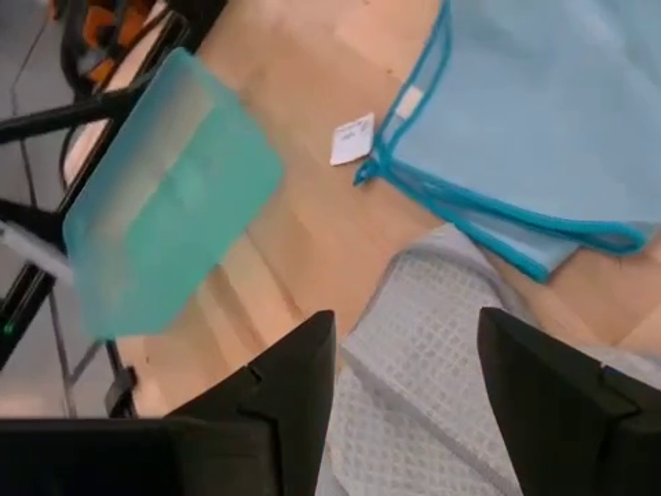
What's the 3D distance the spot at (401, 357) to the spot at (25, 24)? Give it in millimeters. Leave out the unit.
5019

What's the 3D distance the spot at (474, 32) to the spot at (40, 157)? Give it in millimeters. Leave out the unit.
3635

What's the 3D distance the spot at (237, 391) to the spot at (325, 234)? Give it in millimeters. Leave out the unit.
302

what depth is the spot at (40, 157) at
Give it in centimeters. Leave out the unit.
322.0

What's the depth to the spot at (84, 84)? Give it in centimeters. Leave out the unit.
209.9

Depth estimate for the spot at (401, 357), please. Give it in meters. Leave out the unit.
0.255

